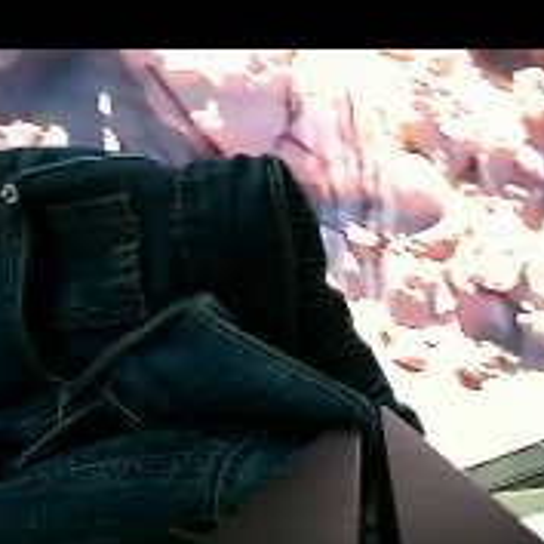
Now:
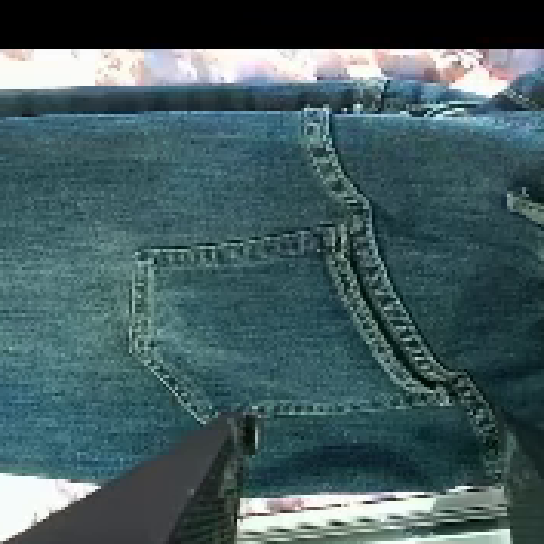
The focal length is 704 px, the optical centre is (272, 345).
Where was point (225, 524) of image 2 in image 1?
on the gripper
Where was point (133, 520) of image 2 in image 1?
on the gripper
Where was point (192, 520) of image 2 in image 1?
on the gripper
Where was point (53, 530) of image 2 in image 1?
on the gripper
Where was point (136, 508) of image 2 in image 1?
on the gripper
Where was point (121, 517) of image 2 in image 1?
on the gripper
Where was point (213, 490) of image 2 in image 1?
on the gripper
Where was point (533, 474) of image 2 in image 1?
on the gripper
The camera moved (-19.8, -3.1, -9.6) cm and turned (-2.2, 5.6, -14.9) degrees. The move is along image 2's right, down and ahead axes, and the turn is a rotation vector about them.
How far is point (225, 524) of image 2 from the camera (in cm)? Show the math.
Same point in image 1: it moves with the camera, so can't triangulate
Depth ~ 14.7 cm
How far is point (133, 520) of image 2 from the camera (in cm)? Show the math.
Same point in image 1: it moves with the camera, so can't triangulate
Depth ~ 10.9 cm
